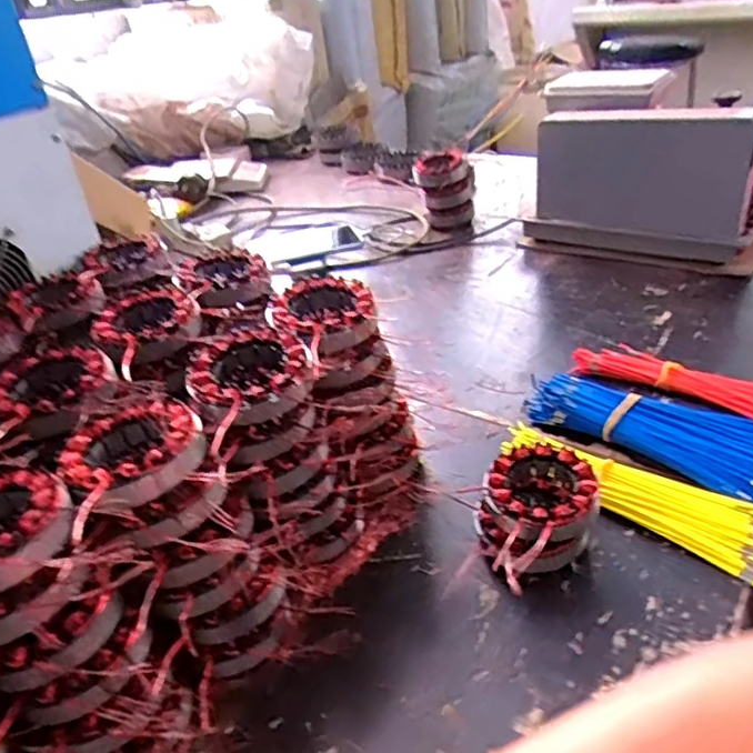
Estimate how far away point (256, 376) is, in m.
0.465
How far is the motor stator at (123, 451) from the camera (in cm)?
42.3
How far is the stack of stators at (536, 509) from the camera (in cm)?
52.3
